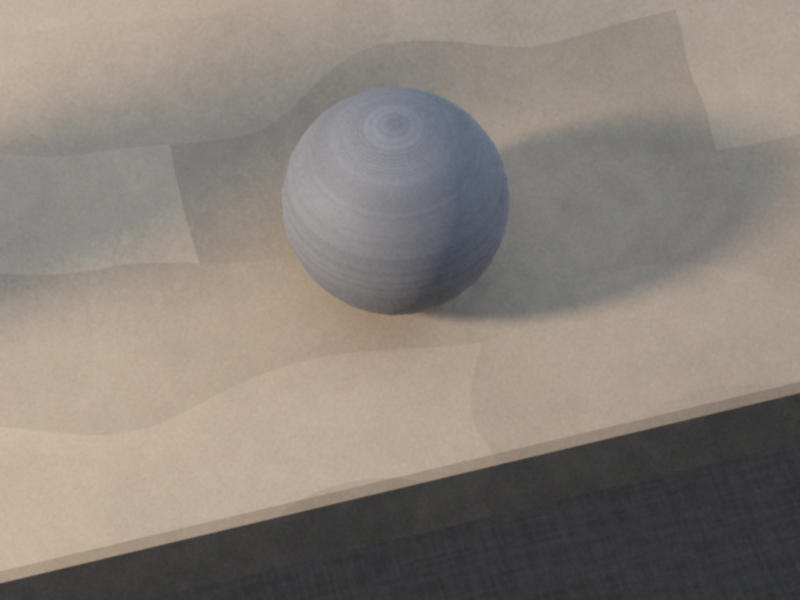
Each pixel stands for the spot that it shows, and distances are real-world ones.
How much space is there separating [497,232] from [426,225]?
0.076 ft

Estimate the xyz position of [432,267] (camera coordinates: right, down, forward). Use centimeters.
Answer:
(0.8, -0.8, 37.6)

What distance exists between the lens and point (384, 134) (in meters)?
0.372

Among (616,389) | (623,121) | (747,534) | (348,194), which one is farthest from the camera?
(747,534)

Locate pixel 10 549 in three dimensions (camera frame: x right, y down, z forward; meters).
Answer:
(-0.092, 0.059, 0.374)

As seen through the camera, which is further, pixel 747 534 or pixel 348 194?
pixel 747 534

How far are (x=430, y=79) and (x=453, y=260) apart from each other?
0.099 metres

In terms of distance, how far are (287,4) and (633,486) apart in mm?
790

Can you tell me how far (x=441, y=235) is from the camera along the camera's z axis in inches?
14.66

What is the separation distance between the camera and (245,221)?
16.95 inches

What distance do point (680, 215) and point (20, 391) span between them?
18.0 centimetres

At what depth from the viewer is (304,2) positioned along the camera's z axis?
1.574 feet

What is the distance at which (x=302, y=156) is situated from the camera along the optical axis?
0.383 metres

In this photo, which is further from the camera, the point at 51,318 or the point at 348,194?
the point at 51,318

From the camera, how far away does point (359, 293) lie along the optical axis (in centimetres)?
38.3

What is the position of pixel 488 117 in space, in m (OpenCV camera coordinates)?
(0.025, -0.052, 0.451)

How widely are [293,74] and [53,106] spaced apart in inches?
2.74

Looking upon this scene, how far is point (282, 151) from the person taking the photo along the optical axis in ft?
1.460

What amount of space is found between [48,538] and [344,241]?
99mm

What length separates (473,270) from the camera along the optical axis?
385 mm

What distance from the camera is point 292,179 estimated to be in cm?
38.4

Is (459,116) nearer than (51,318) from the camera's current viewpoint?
Yes

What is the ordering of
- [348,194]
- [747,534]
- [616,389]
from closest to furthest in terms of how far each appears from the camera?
[348,194] < [616,389] < [747,534]
